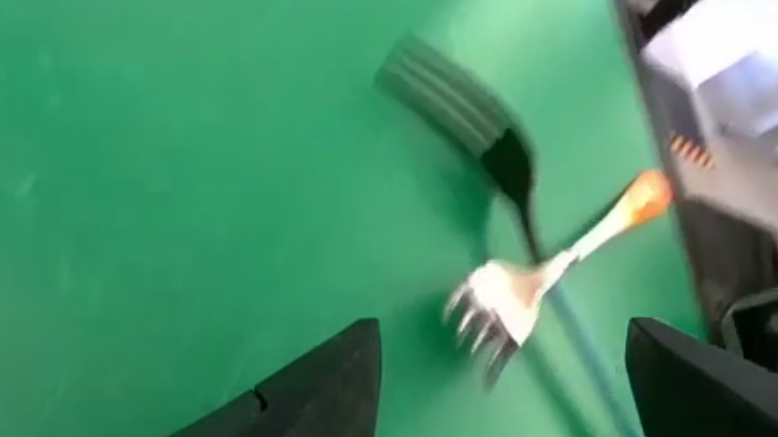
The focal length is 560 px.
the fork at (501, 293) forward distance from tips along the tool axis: 5.0 cm
